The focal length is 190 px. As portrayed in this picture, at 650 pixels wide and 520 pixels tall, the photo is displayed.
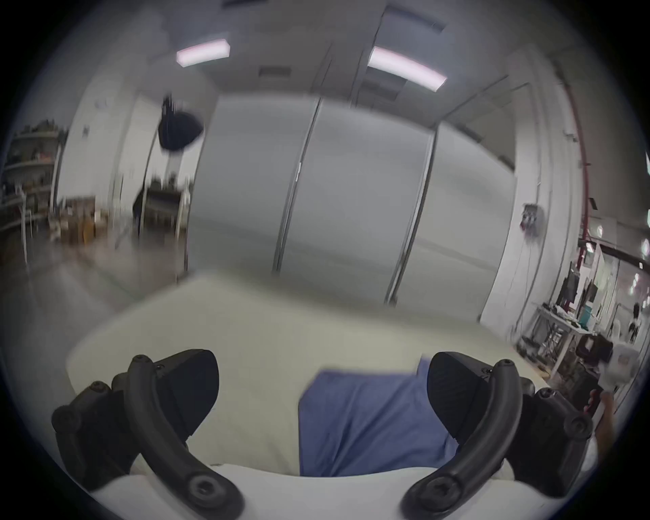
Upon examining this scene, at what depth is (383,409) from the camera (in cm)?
40.5

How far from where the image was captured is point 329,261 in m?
1.54

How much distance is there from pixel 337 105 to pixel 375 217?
1.00 m

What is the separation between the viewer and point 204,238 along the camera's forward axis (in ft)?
4.99

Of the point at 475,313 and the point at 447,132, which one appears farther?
the point at 475,313

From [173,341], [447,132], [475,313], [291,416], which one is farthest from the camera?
[475,313]

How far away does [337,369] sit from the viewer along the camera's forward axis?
534 mm

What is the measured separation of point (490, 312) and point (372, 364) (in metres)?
2.60

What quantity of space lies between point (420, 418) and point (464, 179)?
5.973 feet

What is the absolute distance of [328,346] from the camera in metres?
0.64

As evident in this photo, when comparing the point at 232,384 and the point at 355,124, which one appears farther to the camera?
the point at 355,124

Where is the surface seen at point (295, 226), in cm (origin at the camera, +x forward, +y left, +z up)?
(148.6, 23.2, 26.6)

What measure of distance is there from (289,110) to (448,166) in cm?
142.3

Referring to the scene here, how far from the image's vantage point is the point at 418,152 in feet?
4.32

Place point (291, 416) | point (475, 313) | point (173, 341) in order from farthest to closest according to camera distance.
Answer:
point (475, 313), point (173, 341), point (291, 416)

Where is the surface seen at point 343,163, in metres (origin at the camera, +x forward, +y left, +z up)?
(1.365, -0.141, 0.752)

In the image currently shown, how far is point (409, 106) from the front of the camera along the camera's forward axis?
16.156 feet

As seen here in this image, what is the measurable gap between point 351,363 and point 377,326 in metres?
0.32

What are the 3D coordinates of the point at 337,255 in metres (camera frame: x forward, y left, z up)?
(1.529, -0.096, 0.040)

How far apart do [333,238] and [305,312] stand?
2.639 ft

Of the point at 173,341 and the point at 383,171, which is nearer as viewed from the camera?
the point at 173,341

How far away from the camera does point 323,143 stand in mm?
1329

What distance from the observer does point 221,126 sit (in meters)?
1.28
